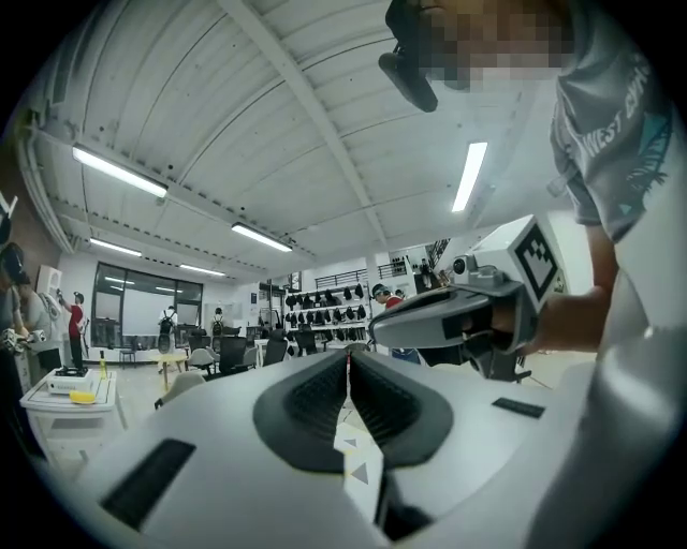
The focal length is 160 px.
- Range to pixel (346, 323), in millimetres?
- About 3246 mm
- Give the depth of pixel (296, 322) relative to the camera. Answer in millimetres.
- About 3621 mm
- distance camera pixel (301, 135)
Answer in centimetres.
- About 125.0 cm
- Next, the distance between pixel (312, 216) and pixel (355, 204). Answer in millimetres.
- About 752 mm
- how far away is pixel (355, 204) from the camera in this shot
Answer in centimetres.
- About 243.9 cm
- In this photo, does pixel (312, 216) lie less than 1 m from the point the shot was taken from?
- No
